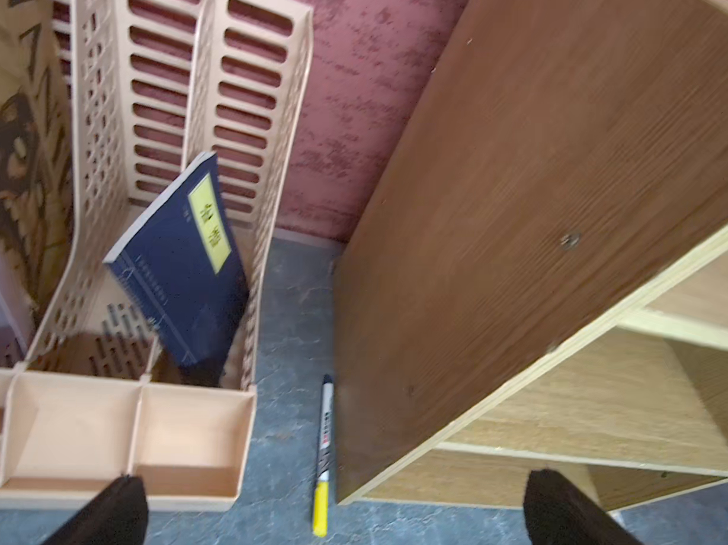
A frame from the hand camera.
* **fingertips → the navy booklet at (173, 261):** 27.0 centimeters
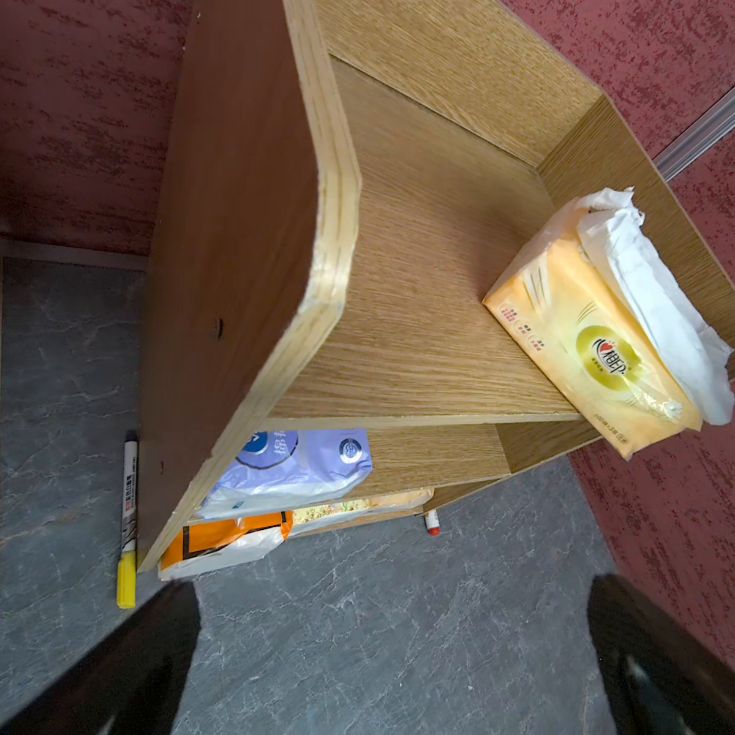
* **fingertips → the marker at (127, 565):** 35.7 centimeters
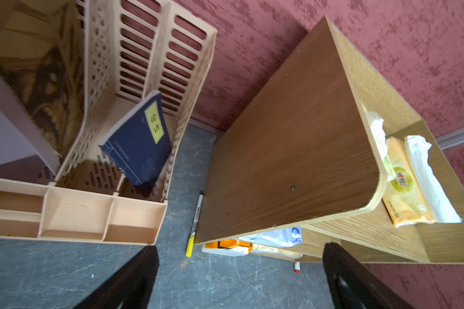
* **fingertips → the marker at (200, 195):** 37.9 centimeters
